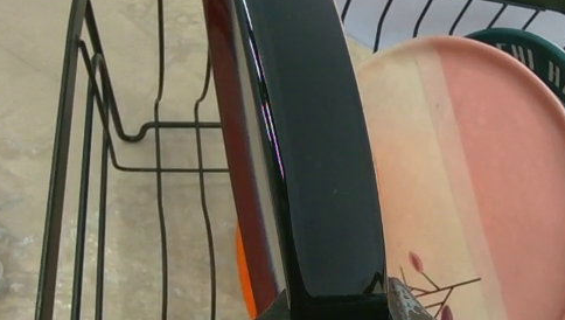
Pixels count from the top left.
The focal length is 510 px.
- estimated 3D distance, pixel (178, 229) to pixel (523, 265): 22 centimeters
- estimated depth of pixel (246, 27): 9 centimeters
- estimated depth of pixel (309, 68): 10 centimeters
- pixel (186, 16) camera range: 43 centimeters
- lens-to-pixel (178, 229) distance: 34 centimeters
